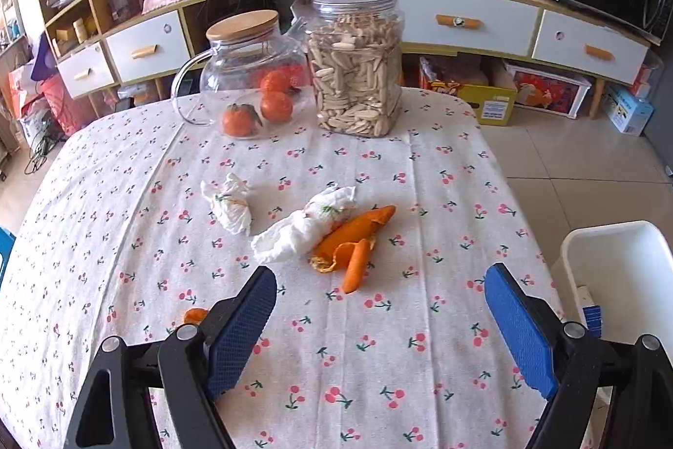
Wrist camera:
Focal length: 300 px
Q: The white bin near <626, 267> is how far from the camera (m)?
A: The depth is 0.36 m.
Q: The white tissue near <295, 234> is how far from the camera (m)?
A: The depth is 0.21 m.
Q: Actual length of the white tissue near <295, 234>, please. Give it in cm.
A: I'd say 9 cm.
